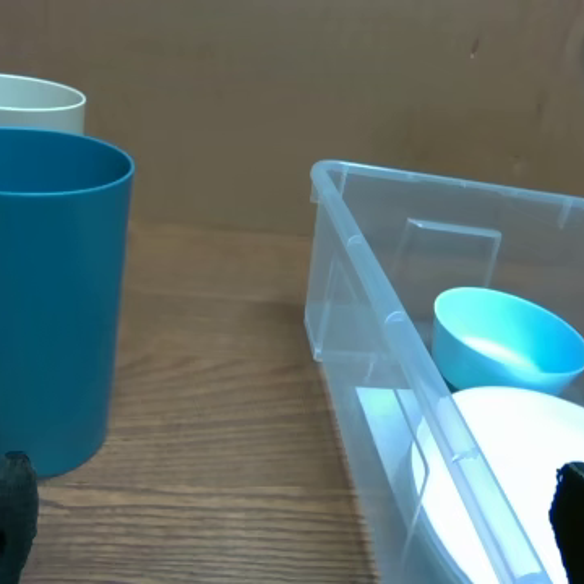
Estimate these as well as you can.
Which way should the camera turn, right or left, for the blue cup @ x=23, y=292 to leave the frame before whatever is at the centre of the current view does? right
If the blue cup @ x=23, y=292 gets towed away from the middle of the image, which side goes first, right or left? left
